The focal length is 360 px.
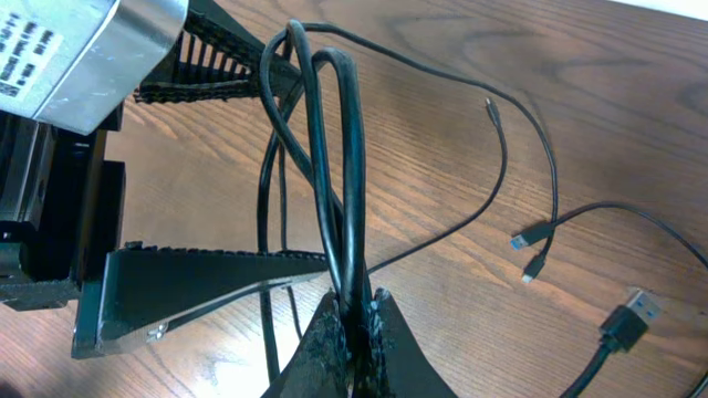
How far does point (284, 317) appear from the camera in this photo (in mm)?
403

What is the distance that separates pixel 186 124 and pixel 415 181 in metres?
0.318

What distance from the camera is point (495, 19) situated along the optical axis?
43.2 centimetres

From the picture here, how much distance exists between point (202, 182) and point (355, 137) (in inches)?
16.54

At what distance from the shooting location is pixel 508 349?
0.352 metres

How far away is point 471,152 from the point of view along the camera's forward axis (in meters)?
0.403

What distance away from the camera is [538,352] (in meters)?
0.347

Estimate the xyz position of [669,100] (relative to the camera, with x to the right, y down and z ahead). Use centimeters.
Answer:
(33.6, -10.2, 37.4)

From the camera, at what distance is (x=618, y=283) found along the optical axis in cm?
34.6

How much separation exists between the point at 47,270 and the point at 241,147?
1.213 feet

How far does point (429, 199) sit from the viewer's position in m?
0.400

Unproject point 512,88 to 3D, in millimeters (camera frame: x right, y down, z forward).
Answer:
(186, -124, 409)

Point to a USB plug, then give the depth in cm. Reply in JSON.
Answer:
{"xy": [631, 312], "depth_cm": 33.8}

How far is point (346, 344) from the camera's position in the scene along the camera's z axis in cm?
6.7

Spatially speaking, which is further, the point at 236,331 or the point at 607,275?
the point at 236,331

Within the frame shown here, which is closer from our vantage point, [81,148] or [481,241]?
[81,148]

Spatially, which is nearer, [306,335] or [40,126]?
[306,335]

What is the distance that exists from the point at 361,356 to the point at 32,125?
10.7cm
